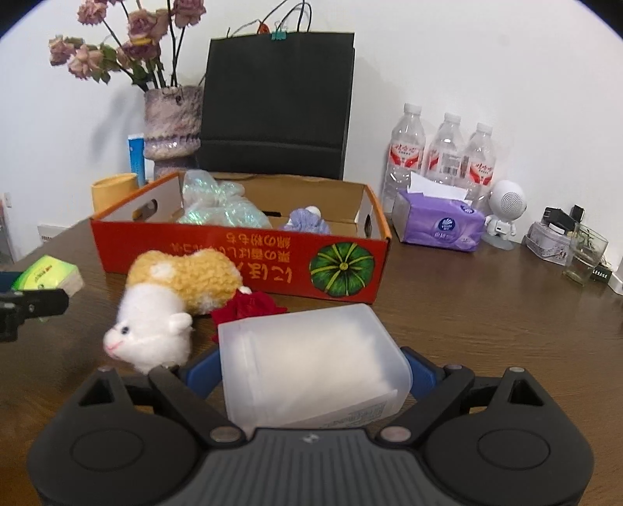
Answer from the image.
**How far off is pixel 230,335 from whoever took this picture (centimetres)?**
12.3 cm.

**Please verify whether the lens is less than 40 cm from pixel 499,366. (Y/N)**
Y

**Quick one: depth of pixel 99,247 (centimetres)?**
The depth is 27.6 cm.

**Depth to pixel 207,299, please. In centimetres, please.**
I'd say 22.9 cm.

